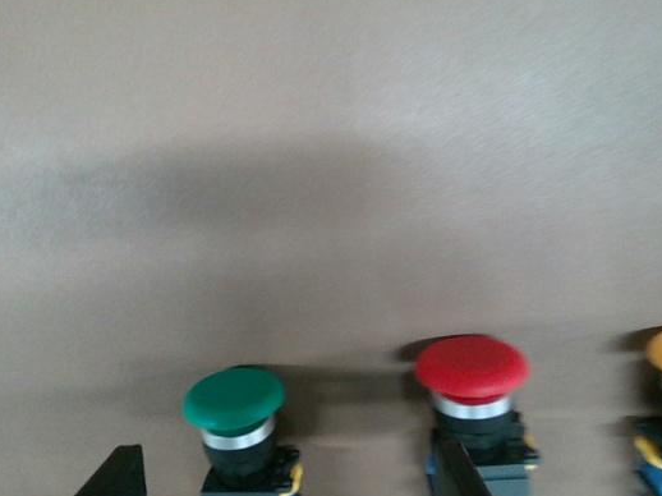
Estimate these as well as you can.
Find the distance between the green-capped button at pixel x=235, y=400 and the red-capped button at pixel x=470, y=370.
About 86 mm.
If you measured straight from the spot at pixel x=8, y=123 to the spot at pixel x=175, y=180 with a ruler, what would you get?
Looks like 70 mm.
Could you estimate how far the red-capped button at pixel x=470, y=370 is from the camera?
Roughly 169 mm.
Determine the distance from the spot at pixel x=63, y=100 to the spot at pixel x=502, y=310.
approx 185 mm
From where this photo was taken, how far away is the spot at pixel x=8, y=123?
192 mm, roughly.
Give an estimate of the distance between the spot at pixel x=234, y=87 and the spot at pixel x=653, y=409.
roughly 201 mm
